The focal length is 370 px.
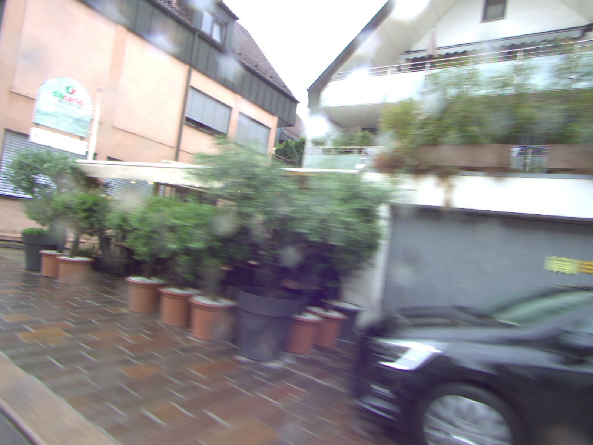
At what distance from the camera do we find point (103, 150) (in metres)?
12.2

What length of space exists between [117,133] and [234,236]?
10270 millimetres

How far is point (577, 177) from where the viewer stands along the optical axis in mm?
4683

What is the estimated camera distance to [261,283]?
17.3ft

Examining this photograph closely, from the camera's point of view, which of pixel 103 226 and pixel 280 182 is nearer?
pixel 280 182

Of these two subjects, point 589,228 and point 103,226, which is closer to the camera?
point 589,228

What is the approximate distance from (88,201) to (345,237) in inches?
205

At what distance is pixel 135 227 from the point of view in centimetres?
482

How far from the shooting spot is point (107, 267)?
8929 millimetres

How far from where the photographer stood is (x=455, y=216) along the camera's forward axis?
18.8 ft

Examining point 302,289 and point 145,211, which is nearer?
point 145,211

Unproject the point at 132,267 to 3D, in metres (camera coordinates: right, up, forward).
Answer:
(-4.09, -1.09, 9.20)

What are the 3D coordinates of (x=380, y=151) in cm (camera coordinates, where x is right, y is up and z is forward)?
(144, 116, 629)

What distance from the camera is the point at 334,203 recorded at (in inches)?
145

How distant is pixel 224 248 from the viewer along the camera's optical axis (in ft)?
14.7

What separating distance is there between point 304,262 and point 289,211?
968 millimetres

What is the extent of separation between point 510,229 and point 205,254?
432 cm

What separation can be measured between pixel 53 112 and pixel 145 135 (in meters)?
5.53

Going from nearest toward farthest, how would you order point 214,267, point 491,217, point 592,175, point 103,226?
1. point 214,267
2. point 592,175
3. point 491,217
4. point 103,226

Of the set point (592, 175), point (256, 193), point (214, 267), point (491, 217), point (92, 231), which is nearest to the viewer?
point (256, 193)

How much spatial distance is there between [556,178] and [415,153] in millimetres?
1990

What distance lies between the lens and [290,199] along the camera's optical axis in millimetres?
3942

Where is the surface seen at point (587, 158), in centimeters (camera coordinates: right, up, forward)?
(389, 83, 481)
